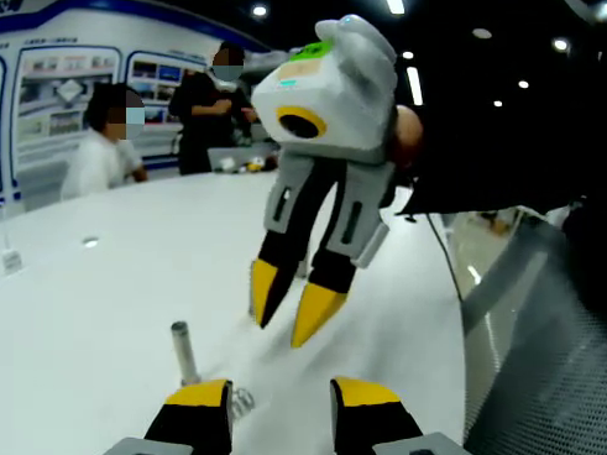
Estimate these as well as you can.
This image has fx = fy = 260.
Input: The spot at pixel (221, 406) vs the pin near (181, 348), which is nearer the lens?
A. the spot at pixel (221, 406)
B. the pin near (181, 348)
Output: A. the spot at pixel (221, 406)
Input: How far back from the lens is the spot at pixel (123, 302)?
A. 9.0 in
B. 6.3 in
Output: A. 9.0 in
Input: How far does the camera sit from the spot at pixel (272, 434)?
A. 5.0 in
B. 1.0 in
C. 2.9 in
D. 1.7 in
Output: A. 5.0 in
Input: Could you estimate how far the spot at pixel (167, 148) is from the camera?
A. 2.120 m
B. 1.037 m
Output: A. 2.120 m
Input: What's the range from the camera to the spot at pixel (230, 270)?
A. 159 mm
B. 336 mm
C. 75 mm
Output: B. 336 mm
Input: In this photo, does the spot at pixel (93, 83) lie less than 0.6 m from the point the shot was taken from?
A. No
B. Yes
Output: A. No
